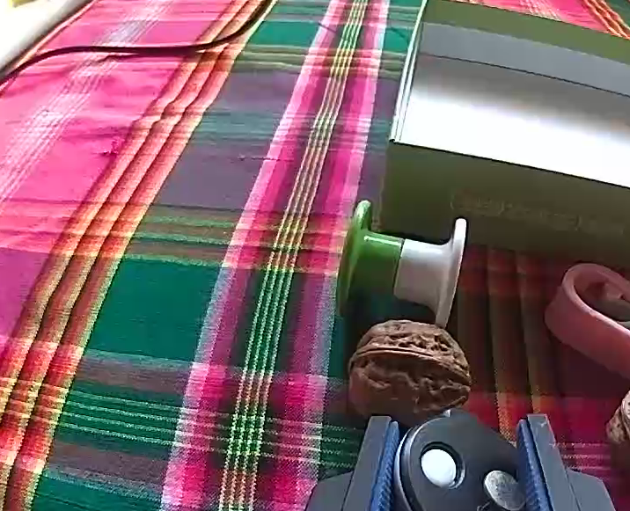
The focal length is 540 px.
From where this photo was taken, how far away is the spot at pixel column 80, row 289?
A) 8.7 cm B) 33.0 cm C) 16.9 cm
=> C) 16.9 cm
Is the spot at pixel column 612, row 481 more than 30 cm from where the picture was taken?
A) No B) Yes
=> A) No
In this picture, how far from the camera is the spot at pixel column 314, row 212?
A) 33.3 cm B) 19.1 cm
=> B) 19.1 cm
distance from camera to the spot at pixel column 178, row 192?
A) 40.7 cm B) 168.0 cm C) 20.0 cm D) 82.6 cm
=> C) 20.0 cm
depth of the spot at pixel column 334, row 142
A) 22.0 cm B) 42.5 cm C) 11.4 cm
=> A) 22.0 cm
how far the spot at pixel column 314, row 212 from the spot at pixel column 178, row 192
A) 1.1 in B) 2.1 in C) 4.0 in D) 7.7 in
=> B) 2.1 in
